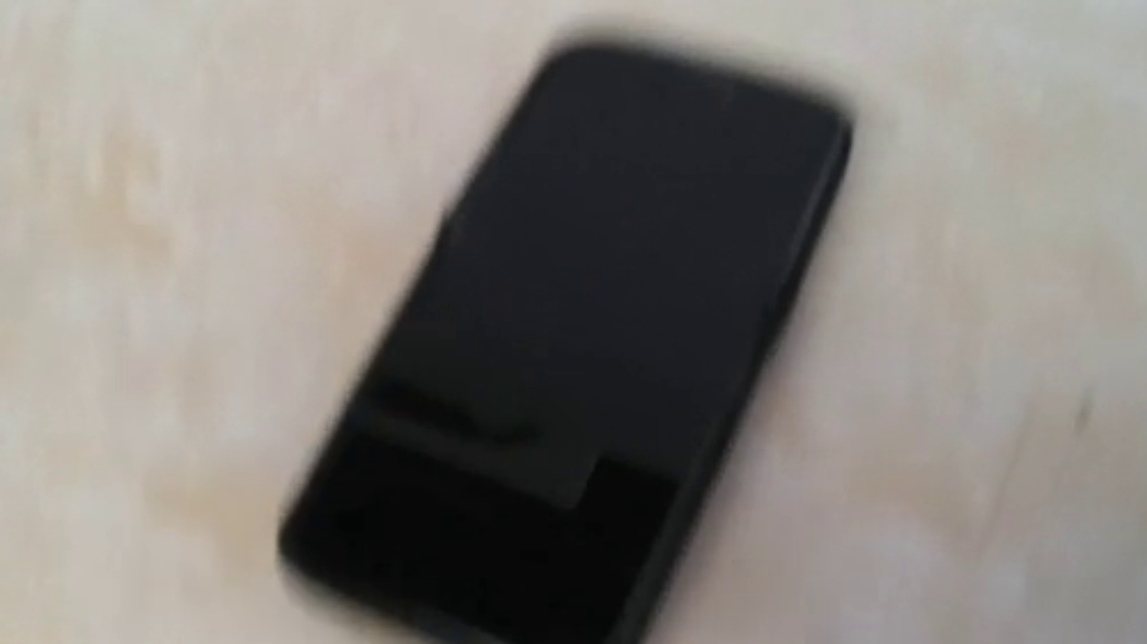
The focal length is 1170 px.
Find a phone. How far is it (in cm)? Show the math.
Position in the image: (519, 461)
Edges: (421, 269), (737, 422)
Span in the image = √((737 − 421)² + (422 − 269)²) = 351 px
Real span ≈ 7.5 cm
Depth = focal length × real span / span in the image = 1170 × 7.5 / 351 = 25.0 cm
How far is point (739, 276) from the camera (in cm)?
23.6
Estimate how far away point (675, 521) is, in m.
0.22
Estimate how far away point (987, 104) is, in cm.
25.9
